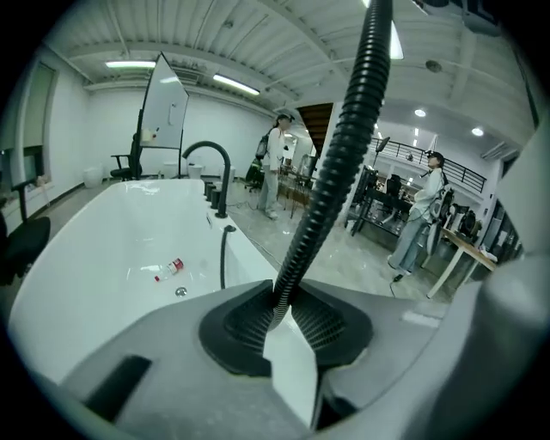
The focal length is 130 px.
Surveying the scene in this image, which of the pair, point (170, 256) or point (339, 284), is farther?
point (339, 284)

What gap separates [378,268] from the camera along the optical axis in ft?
4.649

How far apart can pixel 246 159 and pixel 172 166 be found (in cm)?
248.9

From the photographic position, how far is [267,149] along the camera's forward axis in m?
1.752

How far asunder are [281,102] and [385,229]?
14.685ft

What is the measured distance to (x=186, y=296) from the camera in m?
0.541

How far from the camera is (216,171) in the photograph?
3937 millimetres

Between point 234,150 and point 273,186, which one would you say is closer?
point 273,186

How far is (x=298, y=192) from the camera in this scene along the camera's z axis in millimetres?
3353

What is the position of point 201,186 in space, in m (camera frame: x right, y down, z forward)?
(-0.569, -0.231, 0.866)

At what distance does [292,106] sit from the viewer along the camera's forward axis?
3170 mm

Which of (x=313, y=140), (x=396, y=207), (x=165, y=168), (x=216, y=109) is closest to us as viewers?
(x=396, y=207)

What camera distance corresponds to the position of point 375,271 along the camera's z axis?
134.3 cm

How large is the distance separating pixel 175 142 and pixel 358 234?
11.544 ft

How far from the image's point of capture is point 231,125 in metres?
3.546

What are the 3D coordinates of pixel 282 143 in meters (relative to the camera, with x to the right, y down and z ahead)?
(0.057, -1.124, 1.787)

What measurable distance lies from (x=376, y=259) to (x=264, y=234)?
167.7 centimetres

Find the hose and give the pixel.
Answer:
[339, 145]
